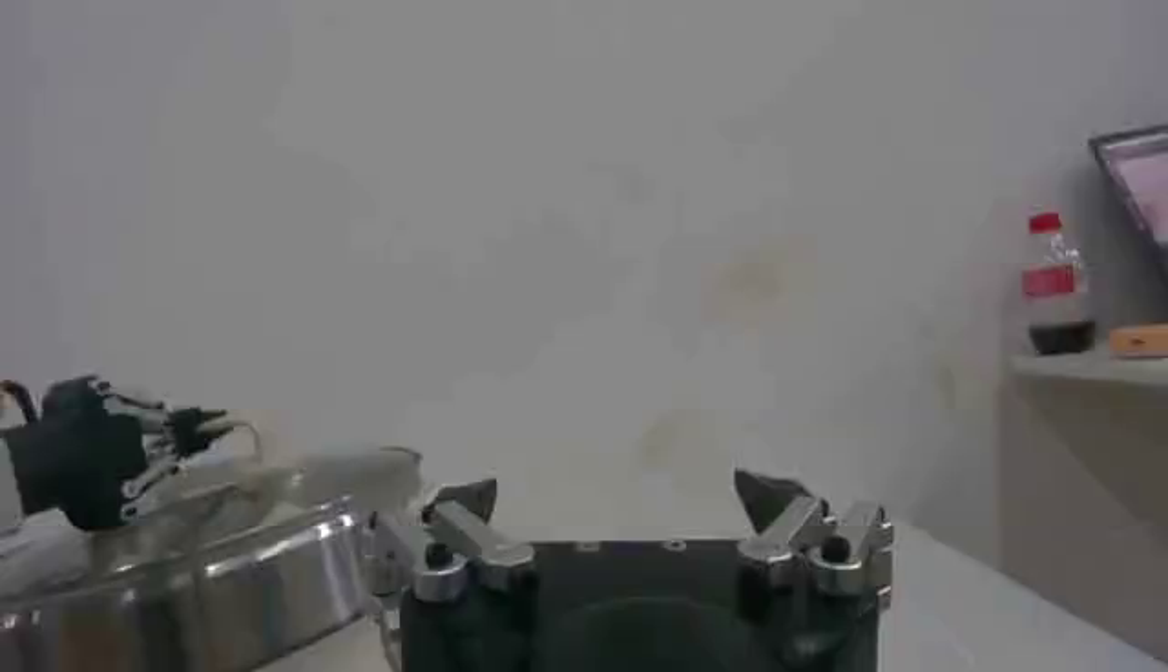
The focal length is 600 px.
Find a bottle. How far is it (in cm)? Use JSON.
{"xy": [1061, 320], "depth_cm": 69.6}
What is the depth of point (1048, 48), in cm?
76.1
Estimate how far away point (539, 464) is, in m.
0.721
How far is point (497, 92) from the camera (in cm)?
69.8
